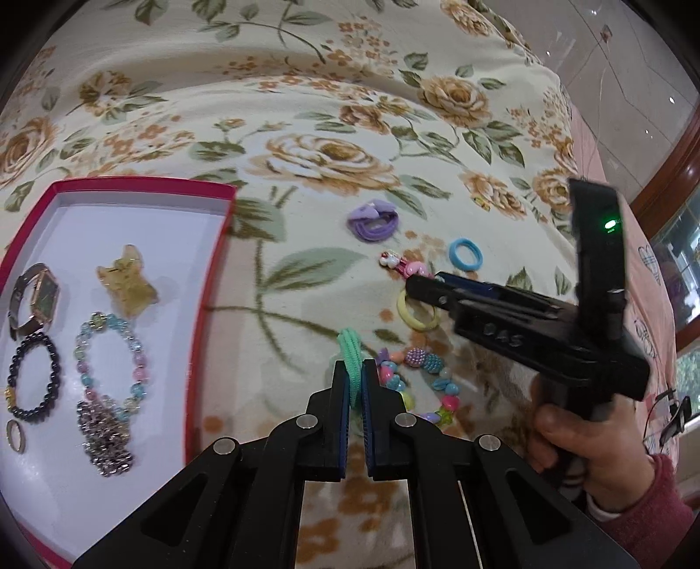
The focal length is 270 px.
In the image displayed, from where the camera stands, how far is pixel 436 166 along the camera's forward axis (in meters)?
0.344

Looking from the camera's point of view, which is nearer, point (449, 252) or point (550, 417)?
point (550, 417)

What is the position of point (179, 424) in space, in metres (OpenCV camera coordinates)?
(-0.094, 0.067, 0.111)

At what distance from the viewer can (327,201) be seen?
229 mm

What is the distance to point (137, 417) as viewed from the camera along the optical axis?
3.99 inches

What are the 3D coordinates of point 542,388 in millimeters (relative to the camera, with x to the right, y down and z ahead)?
(119, 56, 134)

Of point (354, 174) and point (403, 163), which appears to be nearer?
point (354, 174)

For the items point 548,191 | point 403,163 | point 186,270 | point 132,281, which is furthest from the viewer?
point 548,191

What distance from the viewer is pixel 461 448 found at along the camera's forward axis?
67mm

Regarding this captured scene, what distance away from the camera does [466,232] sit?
0.901 ft

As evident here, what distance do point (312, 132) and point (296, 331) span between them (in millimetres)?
254

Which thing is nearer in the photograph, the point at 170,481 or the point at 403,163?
the point at 170,481

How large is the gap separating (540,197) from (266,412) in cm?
65.0

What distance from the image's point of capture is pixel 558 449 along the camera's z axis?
12.1 cm

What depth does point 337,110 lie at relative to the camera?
331 millimetres

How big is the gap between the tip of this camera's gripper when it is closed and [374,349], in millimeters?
44

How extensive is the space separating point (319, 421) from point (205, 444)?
8.3 centimetres

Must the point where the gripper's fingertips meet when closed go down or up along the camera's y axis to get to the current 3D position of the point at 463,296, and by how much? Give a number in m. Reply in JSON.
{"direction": "up", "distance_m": 0.037}

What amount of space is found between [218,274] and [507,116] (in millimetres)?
678

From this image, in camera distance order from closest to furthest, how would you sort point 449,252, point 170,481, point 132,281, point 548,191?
1. point 170,481
2. point 132,281
3. point 449,252
4. point 548,191

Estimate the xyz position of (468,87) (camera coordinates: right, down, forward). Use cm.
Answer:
(25.2, -46.9, 41.8)

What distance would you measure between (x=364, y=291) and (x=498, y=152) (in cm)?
53.5

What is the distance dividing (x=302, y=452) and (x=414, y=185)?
0.297 meters

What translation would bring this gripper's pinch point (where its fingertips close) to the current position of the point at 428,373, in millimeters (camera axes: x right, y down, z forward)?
(50, 15, 43)

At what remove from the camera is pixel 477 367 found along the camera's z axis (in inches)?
7.35

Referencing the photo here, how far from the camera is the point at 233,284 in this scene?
0.167m

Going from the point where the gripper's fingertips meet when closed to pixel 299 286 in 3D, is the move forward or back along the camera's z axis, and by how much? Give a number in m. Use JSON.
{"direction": "forward", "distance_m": 0.051}
